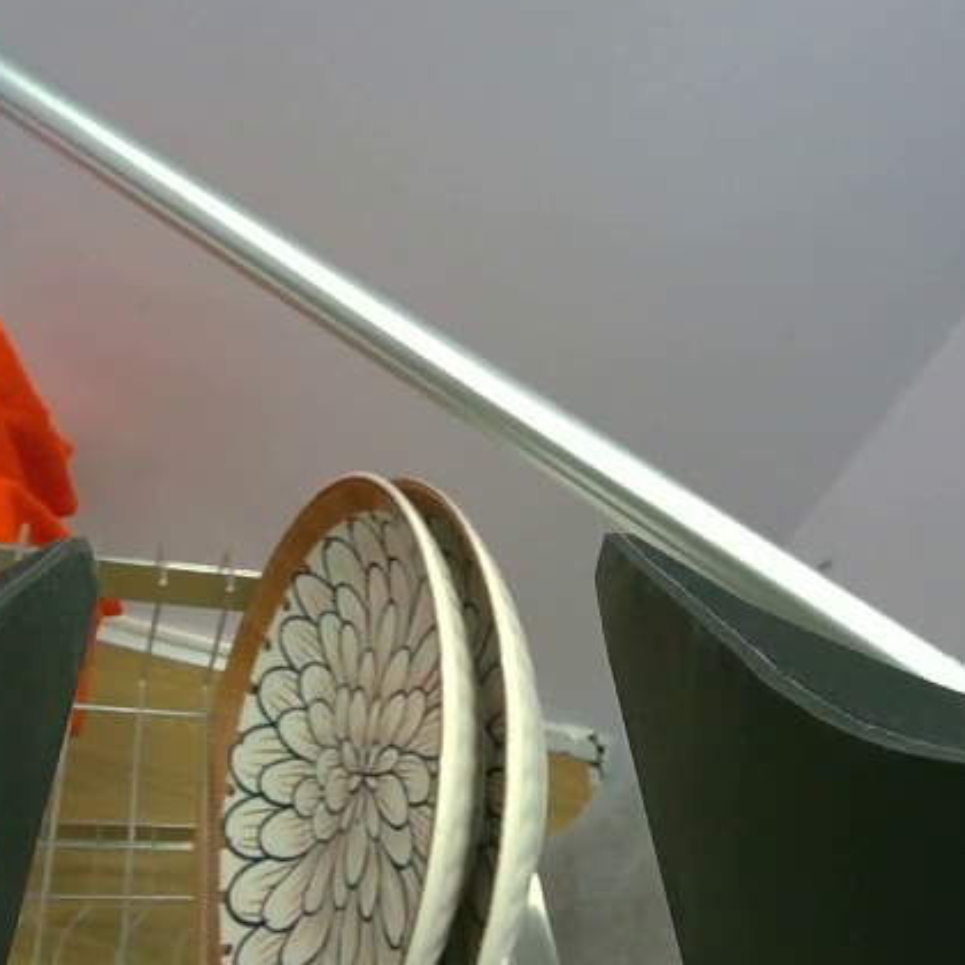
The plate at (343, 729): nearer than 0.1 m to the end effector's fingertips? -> no
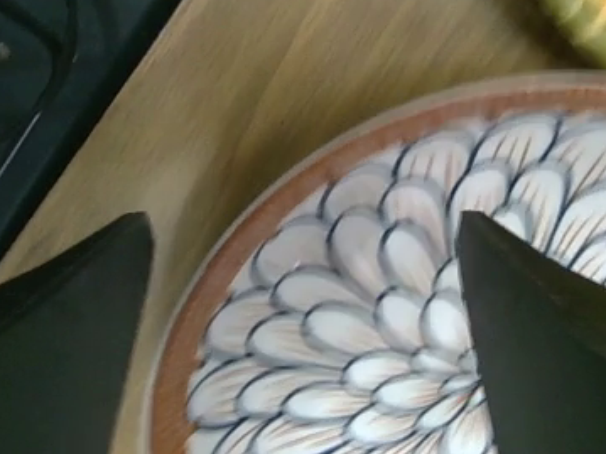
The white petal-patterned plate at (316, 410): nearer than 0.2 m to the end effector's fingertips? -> yes
